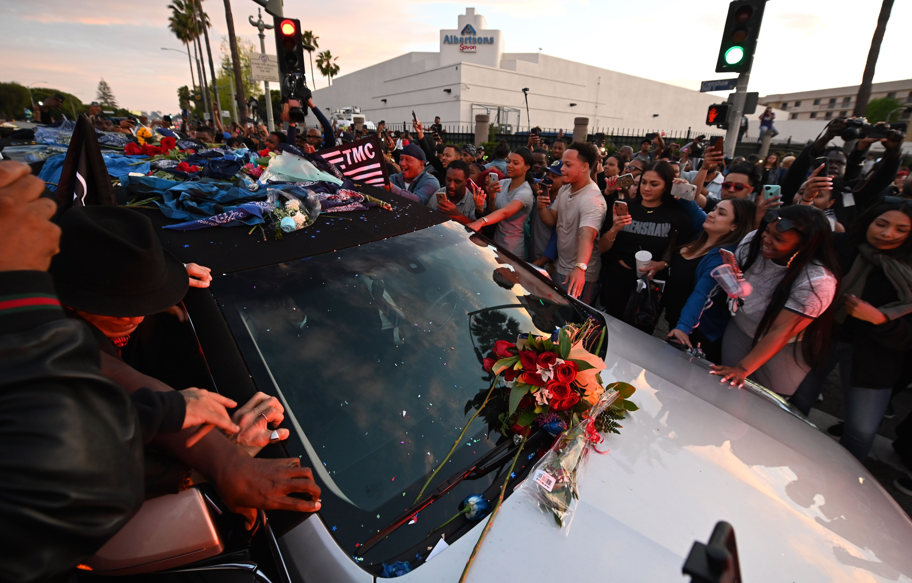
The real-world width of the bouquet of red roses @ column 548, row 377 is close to 0.4 meters.
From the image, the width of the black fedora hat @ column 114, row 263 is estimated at 0.3 meters.
